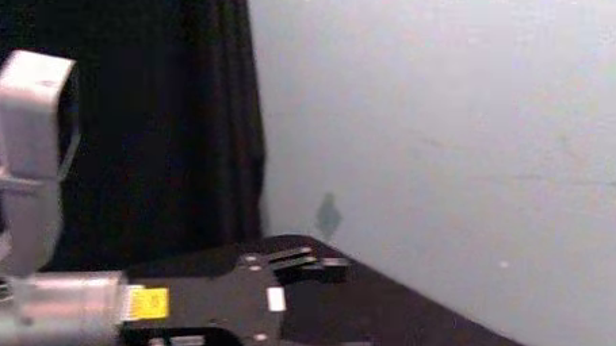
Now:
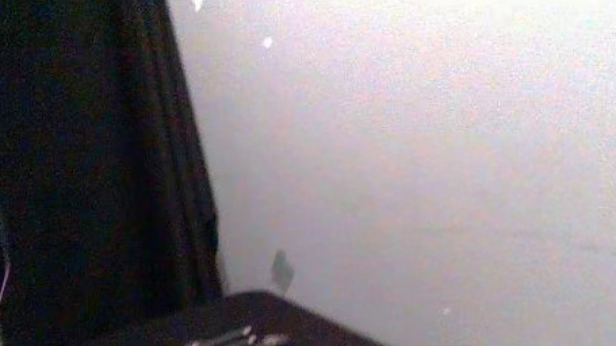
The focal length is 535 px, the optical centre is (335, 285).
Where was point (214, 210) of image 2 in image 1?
[263, 148]
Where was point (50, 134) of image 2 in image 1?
[107, 52]
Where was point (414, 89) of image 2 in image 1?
[502, 20]
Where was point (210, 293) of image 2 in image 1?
[250, 235]
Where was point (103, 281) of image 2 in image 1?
[146, 210]
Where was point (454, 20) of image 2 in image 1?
out of view
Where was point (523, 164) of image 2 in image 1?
out of view
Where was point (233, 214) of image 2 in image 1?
[283, 154]
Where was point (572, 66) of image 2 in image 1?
out of view
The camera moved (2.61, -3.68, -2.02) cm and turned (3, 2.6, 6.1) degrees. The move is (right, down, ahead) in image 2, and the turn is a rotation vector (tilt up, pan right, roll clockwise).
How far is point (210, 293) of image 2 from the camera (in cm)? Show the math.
Match in image 1: (250, 235)
Lens distortion: small
Corrected for the turn = (250, 235) rotated by (-3, -2.6, -6.1) degrees = (222, 273)
Disparity in y = 273 − 293 = -20 px
Pixels from centre = 273 − 285 = -12 px
Depth = (focal length × move down − pixels from centre × move ahead) / disparity = (535 × (-3.68) − (-12) × (-2.02)) / (-20) = (-1968.8 − 24.24) / (-20) = -1993.04 / (-20) = 99.7 cm
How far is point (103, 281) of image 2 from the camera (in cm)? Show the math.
Match in image 1: (146, 210)
Lens distortion: small
Corrected for the turn = (146, 210) rotated by (-3, -2.6, -6.1) degrees = (114, 259)
Disparity in y = 259 − 281 = -22 px
Pixels from centre = 259 − 285 = -26 px
Depth = (focal length × move down − pixels from centre × move ahead) / disparity = (535 × (-3.68) − (-26) × (-2.02)) / (-22) = (-1968.8 − 52.52) / (-22) = -2021.32 / (-22) = 91.9 cm
